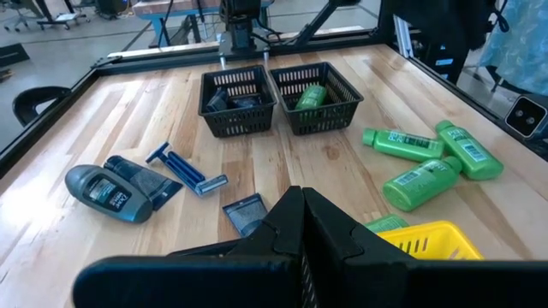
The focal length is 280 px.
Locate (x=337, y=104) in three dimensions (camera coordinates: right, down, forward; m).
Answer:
(0.086, -0.071, 0.385)

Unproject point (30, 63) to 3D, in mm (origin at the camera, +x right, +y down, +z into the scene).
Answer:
(-3163, -1194, 3542)

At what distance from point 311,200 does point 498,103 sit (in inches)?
100.68

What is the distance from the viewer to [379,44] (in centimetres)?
70.7

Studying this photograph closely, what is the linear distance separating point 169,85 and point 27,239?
1.282 ft

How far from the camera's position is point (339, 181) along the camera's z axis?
1.114ft

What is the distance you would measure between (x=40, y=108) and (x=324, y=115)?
1.825 feet

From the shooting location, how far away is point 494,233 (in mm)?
267

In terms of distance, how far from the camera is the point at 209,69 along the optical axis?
0.664m

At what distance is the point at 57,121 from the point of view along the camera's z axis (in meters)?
0.519

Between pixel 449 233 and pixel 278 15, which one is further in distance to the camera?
pixel 278 15

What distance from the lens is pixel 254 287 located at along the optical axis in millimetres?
35

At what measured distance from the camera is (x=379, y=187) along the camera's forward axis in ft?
1.071

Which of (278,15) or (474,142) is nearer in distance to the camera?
(474,142)

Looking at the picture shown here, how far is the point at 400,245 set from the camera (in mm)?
218

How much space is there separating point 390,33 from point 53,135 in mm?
752

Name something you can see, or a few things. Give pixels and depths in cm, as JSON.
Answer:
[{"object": "blue razor", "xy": [185, 167], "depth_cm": 36.6}, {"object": "packet", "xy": [244, 213], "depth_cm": 29.4}]

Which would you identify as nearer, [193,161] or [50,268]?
[50,268]
